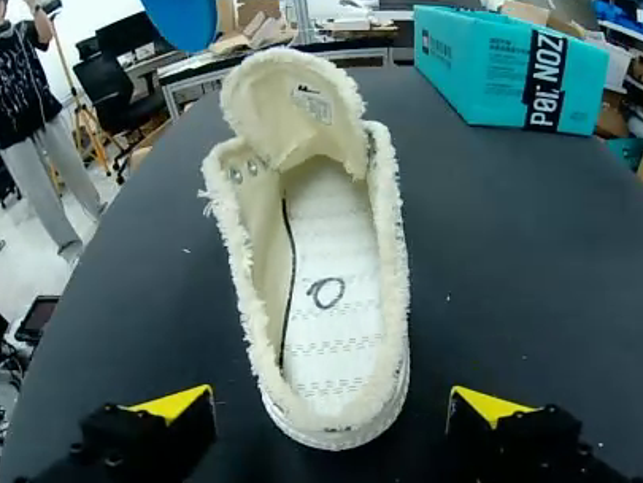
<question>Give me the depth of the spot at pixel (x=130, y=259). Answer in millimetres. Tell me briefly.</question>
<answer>Along the camera's viewing axis, the spot at pixel (x=130, y=259) is 268 millimetres out.</answer>
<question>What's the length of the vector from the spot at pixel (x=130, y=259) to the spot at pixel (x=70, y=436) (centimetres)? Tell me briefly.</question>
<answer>The distance from the spot at pixel (x=130, y=259) to the spot at pixel (x=70, y=436) is 16.5 centimetres.</answer>
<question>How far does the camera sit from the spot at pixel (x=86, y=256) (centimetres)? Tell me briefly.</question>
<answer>The spot at pixel (x=86, y=256) sits 28.4 centimetres from the camera.</answer>
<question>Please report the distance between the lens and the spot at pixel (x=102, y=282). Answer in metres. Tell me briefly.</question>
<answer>The camera sees the spot at pixel (x=102, y=282) at a depth of 0.253 metres.</answer>
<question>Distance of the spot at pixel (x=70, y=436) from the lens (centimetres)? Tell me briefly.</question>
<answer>The distance from the camera to the spot at pixel (x=70, y=436) is 14.7 centimetres.</answer>
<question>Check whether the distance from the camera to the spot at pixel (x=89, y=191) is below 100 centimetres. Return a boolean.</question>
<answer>false</answer>
